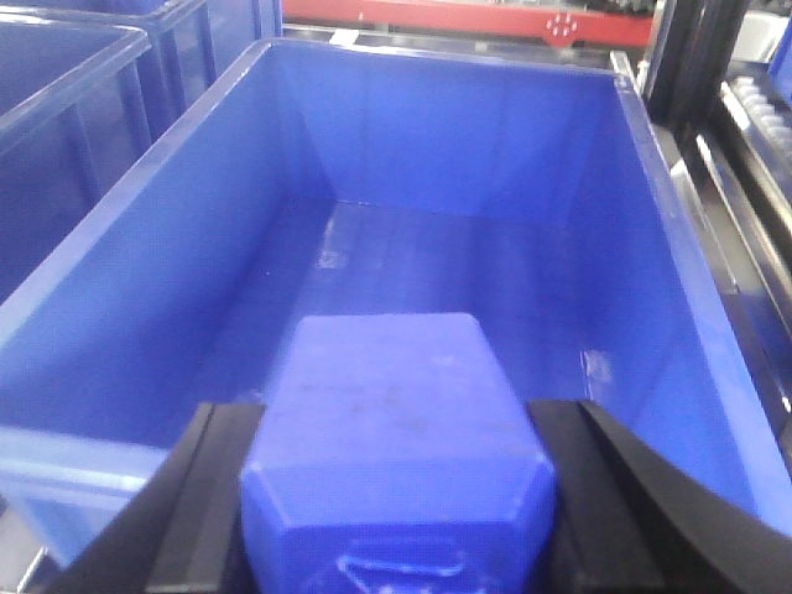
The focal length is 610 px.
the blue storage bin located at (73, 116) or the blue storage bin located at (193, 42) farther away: blue storage bin located at (193, 42)
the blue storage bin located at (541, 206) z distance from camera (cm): 65.4
